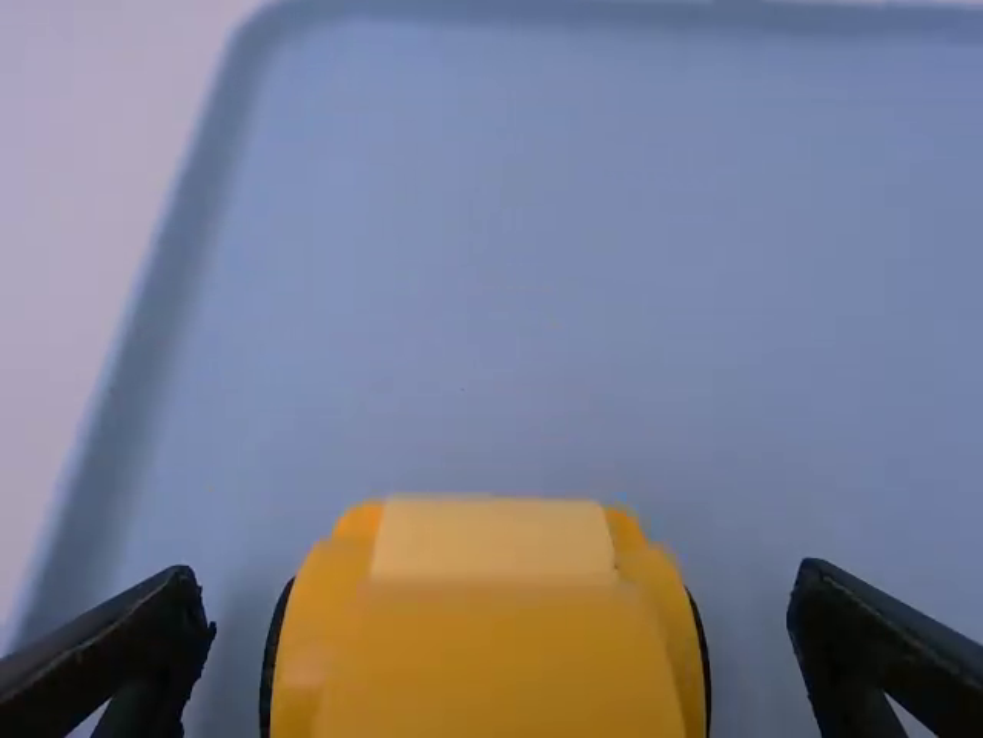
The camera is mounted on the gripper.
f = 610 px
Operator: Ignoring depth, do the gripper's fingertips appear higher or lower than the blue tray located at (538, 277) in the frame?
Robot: lower
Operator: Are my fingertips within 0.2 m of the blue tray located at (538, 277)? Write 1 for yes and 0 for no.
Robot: 1
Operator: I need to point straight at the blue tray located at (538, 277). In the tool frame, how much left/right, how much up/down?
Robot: right: 0.010 m, up: 0.029 m
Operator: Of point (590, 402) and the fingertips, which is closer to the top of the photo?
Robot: point (590, 402)
